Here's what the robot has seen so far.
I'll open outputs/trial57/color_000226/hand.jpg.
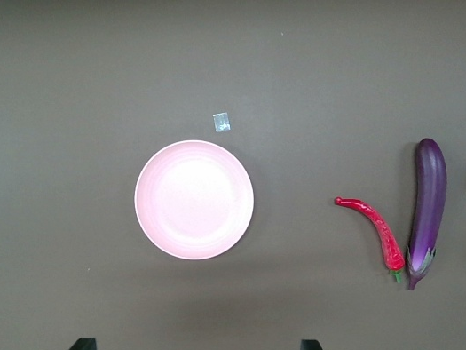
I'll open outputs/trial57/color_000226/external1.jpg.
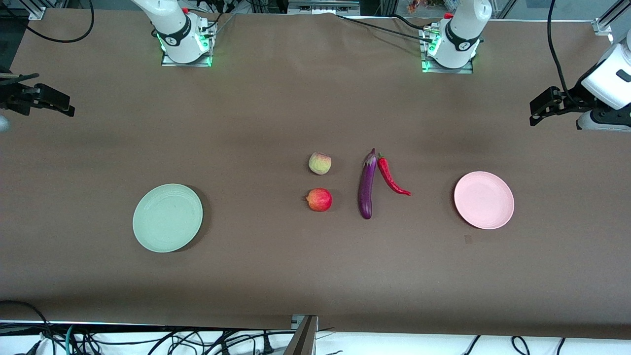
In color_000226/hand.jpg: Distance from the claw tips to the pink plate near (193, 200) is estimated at 17.0 inches.
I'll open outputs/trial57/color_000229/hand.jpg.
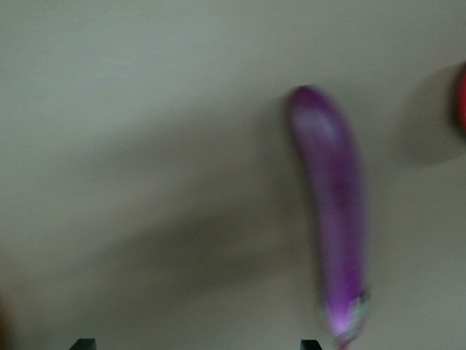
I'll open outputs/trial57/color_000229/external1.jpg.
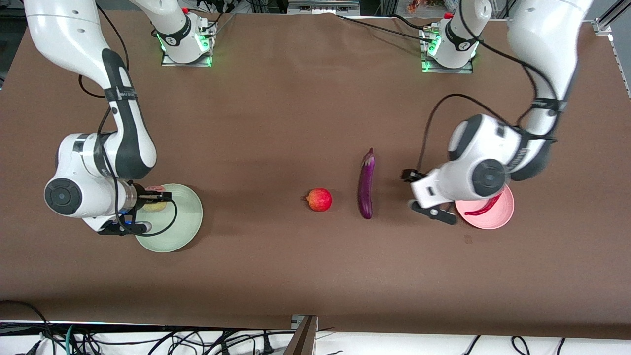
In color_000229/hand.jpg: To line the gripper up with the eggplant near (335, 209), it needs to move 3.9 inches to the right.
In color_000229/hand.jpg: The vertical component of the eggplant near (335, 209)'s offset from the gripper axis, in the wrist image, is 2.3 inches up.
